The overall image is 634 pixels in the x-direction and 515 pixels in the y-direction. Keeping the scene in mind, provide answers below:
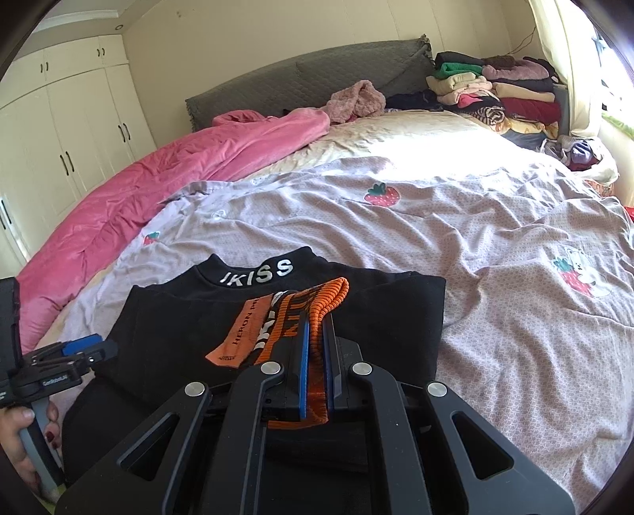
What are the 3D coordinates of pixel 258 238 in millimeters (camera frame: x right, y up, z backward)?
(-83, 32, -351)

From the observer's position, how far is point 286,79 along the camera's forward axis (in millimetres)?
1529

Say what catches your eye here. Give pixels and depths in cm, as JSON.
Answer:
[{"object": "lilac bed sheet", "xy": [495, 238], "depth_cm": 23.0}]

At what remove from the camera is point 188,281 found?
0.937ft

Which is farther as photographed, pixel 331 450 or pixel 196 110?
pixel 196 110

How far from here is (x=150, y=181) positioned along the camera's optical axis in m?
0.703

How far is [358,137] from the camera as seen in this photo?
0.843 meters

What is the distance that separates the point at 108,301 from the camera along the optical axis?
1.100 ft

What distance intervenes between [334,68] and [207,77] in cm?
122.1

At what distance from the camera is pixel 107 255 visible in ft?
1.865

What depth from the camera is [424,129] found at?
31.02 inches

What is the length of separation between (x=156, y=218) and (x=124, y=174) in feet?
1.694

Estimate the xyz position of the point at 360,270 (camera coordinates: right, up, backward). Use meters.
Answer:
(0.044, -0.010, -0.233)

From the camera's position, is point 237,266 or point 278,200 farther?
point 278,200

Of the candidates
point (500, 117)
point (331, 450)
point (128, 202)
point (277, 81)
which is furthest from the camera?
point (277, 81)

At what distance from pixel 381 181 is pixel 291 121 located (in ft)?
2.370

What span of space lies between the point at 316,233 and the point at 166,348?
23.4 centimetres

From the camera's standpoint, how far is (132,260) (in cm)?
46.2
